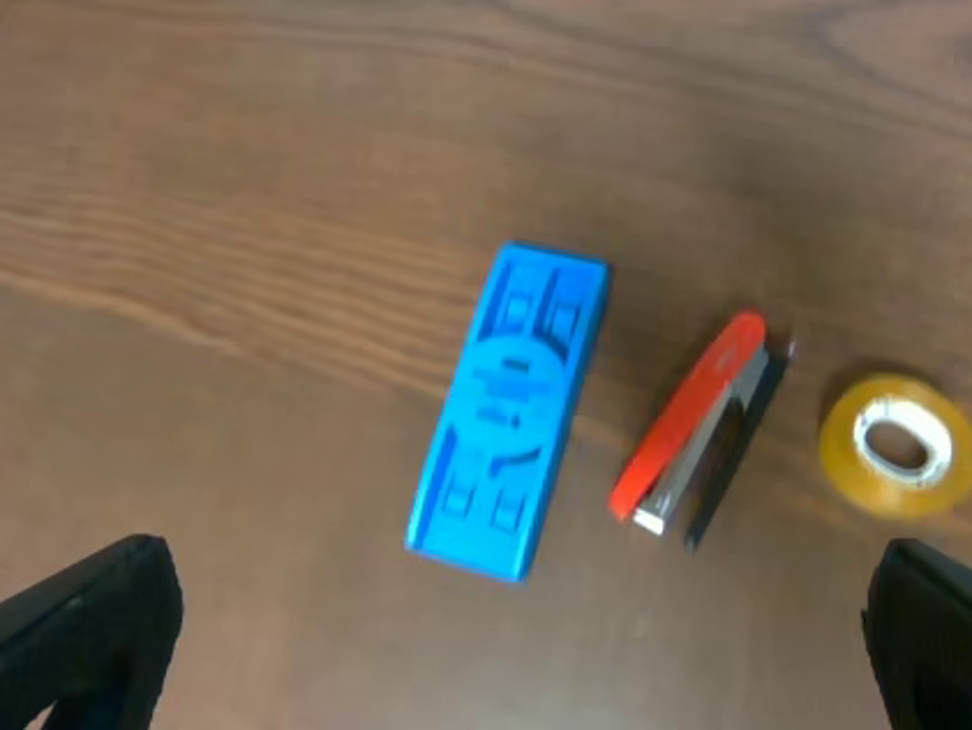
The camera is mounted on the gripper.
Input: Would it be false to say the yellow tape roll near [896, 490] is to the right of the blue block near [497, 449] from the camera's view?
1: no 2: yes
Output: 1: no
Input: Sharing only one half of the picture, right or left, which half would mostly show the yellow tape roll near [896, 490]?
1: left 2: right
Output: 2: right
